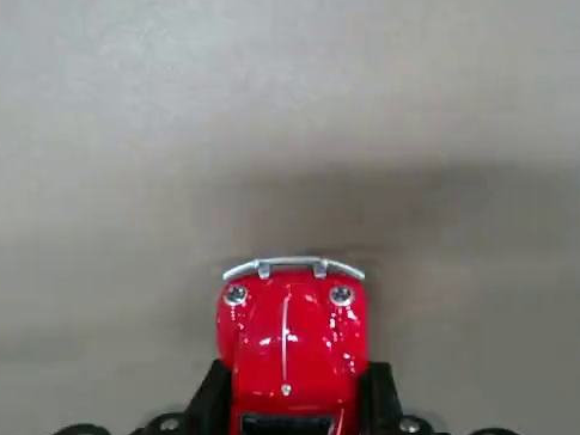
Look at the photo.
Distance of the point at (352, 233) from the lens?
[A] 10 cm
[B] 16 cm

[B]

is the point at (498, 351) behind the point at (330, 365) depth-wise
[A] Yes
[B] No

[A]

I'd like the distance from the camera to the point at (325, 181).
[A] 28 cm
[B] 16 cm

[B]

